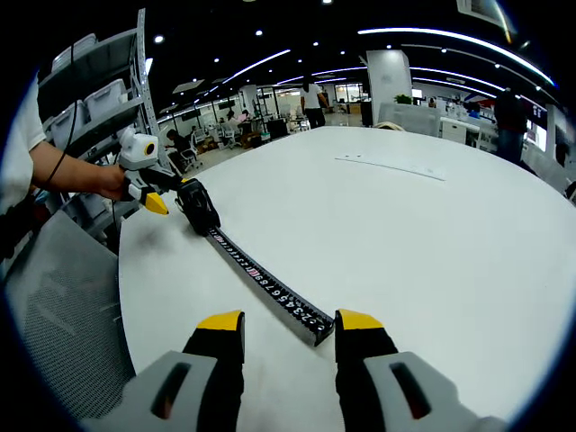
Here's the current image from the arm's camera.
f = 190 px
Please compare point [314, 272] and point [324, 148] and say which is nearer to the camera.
point [314, 272]
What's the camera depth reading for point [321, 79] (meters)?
4.945 m
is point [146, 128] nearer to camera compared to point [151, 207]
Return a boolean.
false
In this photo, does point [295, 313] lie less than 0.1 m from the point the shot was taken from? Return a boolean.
false
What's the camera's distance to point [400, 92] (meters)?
3.373 m
